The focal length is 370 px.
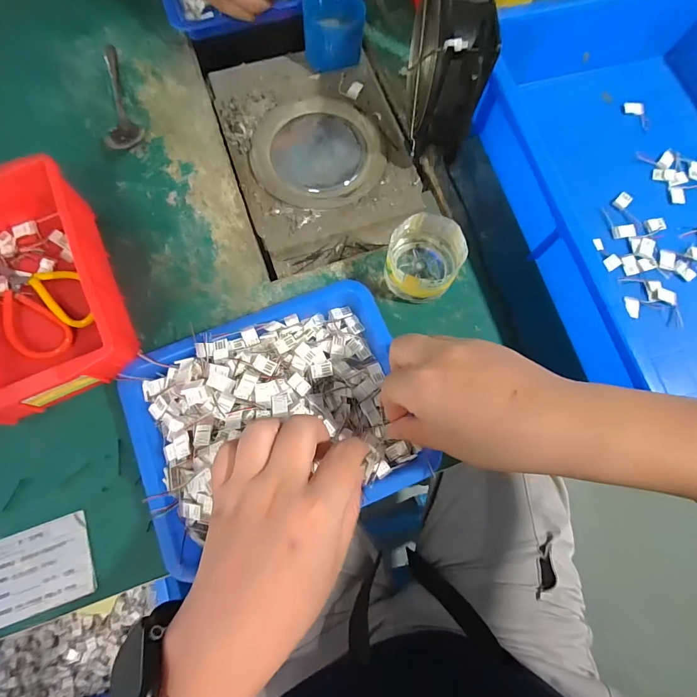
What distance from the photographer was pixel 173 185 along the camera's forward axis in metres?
0.36

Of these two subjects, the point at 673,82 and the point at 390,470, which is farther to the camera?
the point at 673,82

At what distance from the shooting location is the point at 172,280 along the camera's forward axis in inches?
13.53

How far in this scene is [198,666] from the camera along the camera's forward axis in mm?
178

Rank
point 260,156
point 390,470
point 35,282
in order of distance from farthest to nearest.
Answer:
1. point 260,156
2. point 35,282
3. point 390,470

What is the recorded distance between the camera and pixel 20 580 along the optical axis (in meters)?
0.28

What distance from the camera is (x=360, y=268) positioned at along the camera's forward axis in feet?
1.16

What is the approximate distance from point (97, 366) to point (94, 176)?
0.688 feet

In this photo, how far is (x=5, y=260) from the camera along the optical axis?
13.01 inches

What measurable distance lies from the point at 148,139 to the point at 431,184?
11.36 inches

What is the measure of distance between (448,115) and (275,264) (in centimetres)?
20.1

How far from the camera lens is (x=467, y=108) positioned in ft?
1.02

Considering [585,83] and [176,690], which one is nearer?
[176,690]

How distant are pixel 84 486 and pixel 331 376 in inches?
8.42

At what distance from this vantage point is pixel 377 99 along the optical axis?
0.40m

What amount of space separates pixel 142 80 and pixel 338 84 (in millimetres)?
206

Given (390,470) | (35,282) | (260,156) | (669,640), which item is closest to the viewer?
(390,470)

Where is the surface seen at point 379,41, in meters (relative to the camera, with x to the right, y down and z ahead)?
(0.034, -0.339, 0.413)

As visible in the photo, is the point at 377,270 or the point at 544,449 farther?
the point at 377,270

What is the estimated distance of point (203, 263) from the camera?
348mm

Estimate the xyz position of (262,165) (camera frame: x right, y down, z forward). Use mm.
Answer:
(-86, -183, 373)

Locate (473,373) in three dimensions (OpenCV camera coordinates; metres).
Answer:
(0.072, 0.014, 0.214)

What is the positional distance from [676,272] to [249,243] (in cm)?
40.0
